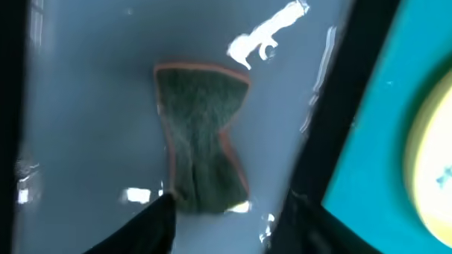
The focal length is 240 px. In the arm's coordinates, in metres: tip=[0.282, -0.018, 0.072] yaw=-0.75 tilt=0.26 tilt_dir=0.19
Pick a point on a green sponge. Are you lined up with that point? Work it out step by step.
Green sponge: at (198, 147)
Going straight down, the gripper lands at: (220, 154)
Offset right in the image ≈ -0.013 m
Offset up in the image ≈ 0.005 m
Image right, in the arm's axes = (cos(yaw), sin(yaw)) = (cos(-0.75), sin(-0.75)) = (0.732, -0.682)
Image up, in the arm's axes = (-sin(yaw), cos(yaw)) = (0.682, 0.732)
Move = offset right × image right + offset up × image up = -0.013 × (0.732, -0.682) + 0.005 × (0.682, 0.732) = (-0.006, 0.013) m
Goal = tip + move = (0.282, -0.018) + (-0.006, 0.013) = (0.276, -0.005) m
Length of the move = √((-0.006)² + 0.013²) = 0.014 m
Lined up (within 0.02 m)? 0.014 < 0.02, so yes
